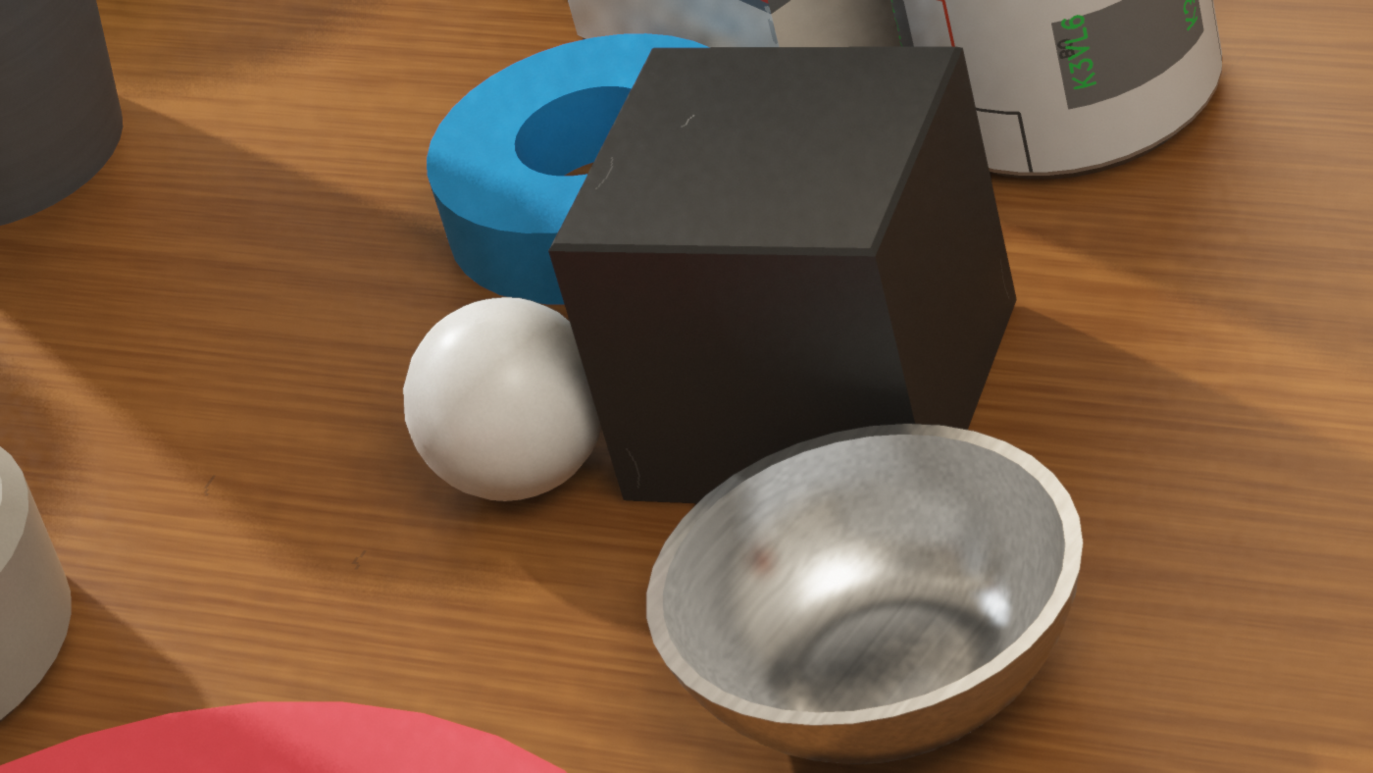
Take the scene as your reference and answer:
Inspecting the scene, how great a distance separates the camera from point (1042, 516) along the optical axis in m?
0.734

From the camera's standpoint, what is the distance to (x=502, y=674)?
2.517 ft

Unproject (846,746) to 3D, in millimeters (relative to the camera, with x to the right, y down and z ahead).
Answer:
(28, 62, 702)

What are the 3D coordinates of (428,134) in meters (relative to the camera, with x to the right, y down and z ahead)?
(-0.058, -0.056, 0.914)

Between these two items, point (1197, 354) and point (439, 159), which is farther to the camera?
point (439, 159)

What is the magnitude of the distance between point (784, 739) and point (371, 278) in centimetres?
21.0

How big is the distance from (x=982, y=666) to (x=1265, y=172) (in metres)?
0.154

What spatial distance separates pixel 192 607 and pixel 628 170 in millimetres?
125

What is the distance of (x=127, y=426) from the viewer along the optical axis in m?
0.854

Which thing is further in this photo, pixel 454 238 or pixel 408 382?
pixel 454 238

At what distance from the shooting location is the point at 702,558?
74.6 centimetres

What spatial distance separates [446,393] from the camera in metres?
0.783

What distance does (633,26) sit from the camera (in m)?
0.909

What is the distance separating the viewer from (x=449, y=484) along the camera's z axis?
0.799 metres

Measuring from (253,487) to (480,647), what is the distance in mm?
78

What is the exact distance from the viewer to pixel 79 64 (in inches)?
36.06
